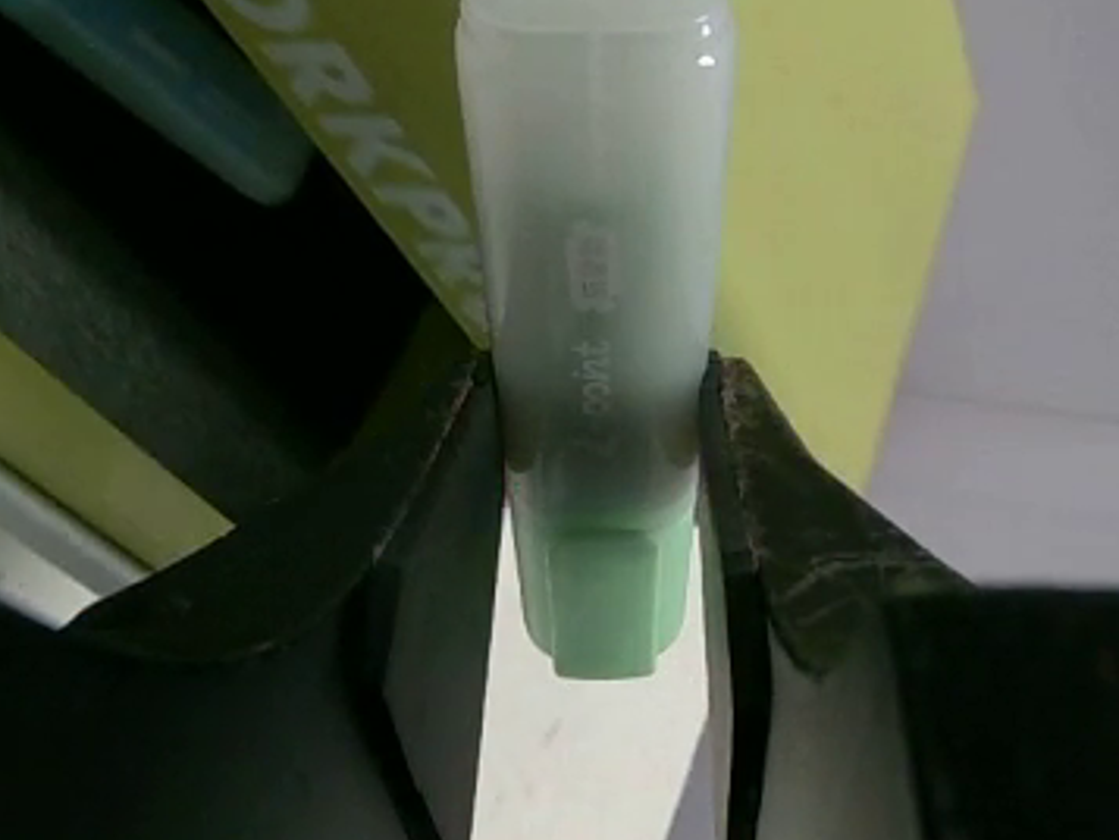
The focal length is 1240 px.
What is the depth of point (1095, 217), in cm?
61.9
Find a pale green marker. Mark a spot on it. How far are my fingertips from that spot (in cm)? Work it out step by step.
Where the fingertips would meet: at (602, 382), depth: about 14.9 cm
Pale green marker: at (590, 51), depth: about 10.3 cm
Forward = object depth - fingertip depth = 10.3 - 14.9 = -4.6 cm
Right of the fingertips: about 0.1 cm
Down from the fingertips: about -3.3 cm
Distance = sqrt(forward^2 + right^2 + down^2) = sqrt((-4.6)^2 + 0.1^2 + (-3.3)^2) = 5.7 cm
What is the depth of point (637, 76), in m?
0.105
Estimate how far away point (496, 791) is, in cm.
53.3
